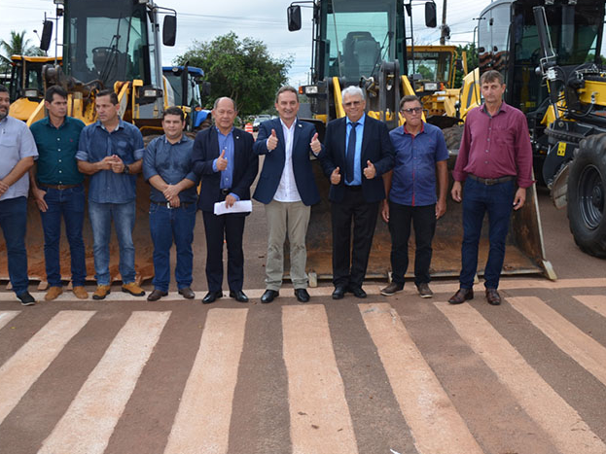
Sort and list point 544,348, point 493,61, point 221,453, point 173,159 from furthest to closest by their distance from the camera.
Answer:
point 493,61
point 173,159
point 544,348
point 221,453

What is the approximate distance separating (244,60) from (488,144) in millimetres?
44977

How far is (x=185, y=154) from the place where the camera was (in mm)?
5915

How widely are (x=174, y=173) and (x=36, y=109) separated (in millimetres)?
5000

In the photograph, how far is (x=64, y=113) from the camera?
5.88 meters

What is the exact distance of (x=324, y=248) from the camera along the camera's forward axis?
23.1ft

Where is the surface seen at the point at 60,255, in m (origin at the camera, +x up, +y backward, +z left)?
(-0.30, -6.86, 2.58)

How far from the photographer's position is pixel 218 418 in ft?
12.6

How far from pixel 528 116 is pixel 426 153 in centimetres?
621

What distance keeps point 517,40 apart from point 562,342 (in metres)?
7.73

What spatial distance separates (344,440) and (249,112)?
154ft

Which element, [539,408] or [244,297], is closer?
[539,408]

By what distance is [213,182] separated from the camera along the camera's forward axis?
5852 mm

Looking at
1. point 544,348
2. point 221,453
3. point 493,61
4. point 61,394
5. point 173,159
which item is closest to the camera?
point 221,453

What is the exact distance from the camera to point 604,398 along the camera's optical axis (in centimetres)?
409

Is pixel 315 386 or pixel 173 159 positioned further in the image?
pixel 173 159

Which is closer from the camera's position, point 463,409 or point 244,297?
point 463,409

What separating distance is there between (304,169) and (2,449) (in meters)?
3.35

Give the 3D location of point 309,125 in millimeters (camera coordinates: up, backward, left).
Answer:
(918, -5863, -60)

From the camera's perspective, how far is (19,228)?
230 inches

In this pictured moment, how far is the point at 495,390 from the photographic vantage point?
420cm

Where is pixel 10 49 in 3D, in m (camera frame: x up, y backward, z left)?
(10.76, -38.37, 17.70)

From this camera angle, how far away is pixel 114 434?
143 inches
